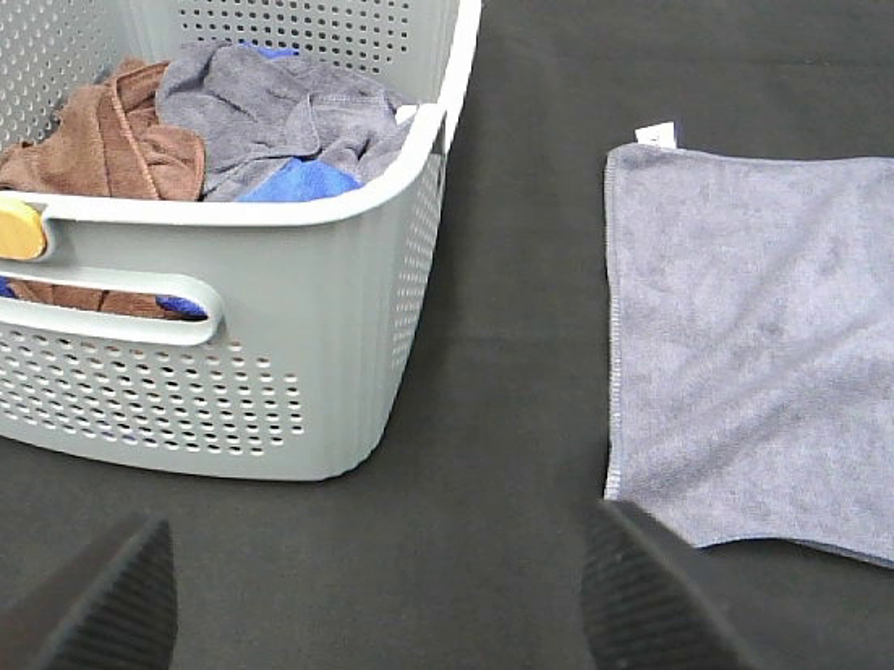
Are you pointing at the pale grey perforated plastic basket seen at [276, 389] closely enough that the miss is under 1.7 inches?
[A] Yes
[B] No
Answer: [B] No
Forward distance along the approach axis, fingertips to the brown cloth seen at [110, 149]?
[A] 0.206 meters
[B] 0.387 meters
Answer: [B] 0.387 meters
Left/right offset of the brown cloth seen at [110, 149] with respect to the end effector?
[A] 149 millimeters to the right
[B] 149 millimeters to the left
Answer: [B] 149 millimeters to the left
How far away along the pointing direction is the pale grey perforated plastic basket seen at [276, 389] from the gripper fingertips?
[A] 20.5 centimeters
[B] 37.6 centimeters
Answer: [A] 20.5 centimeters
